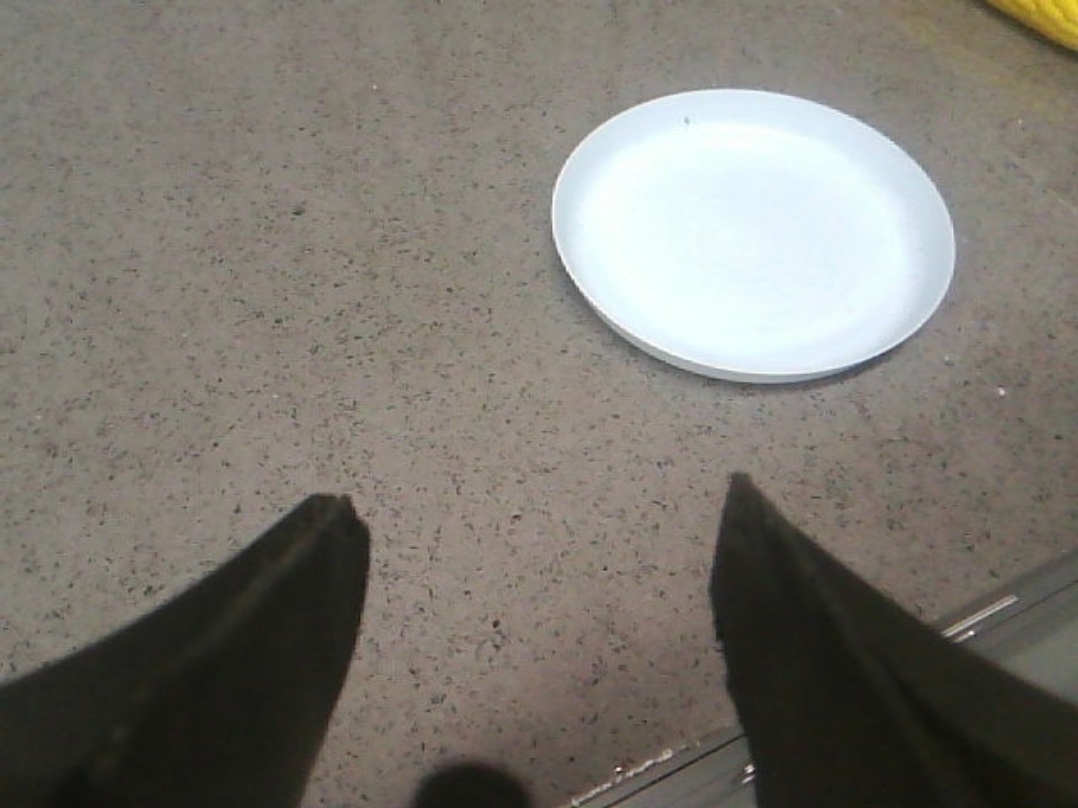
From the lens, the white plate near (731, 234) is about 16 in away.
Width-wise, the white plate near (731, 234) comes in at 7 in.
